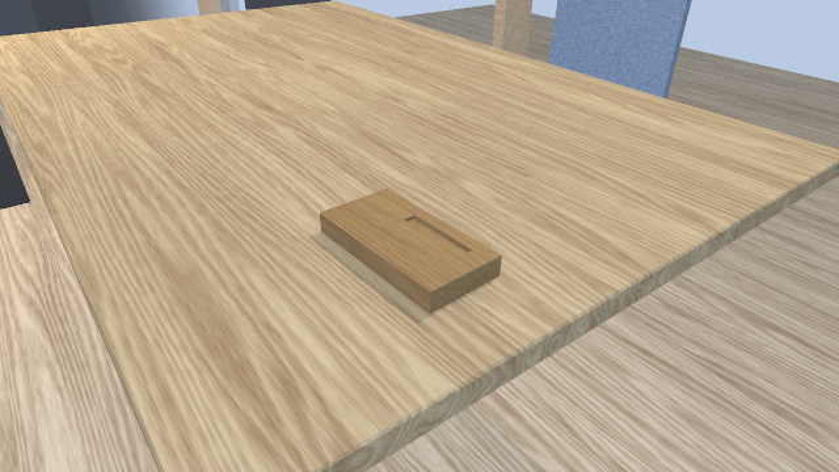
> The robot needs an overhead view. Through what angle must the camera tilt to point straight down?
About 58°
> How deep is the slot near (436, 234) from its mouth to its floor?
About 0.4 cm
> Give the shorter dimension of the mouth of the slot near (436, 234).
About 1.4 cm
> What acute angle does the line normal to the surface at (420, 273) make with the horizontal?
About 89°
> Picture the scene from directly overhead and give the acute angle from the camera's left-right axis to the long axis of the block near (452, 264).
About 49°
